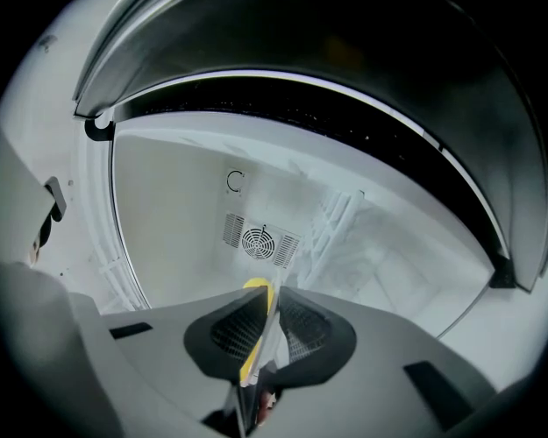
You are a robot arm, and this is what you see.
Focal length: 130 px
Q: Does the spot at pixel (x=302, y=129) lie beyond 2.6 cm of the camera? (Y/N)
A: Y
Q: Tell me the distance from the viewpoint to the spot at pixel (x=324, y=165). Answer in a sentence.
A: By my estimate, the spot at pixel (x=324, y=165) is 5.2 cm from the camera.
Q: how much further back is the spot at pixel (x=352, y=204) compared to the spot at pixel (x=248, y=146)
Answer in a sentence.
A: The difference in camera distance, the spot at pixel (x=352, y=204) minus the spot at pixel (x=248, y=146), is 3.2 cm.
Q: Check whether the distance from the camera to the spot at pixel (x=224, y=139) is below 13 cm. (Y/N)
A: Y
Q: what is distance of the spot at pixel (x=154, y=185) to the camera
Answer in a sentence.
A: Seen from the camera, the spot at pixel (x=154, y=185) lies at a depth of 14.7 cm.
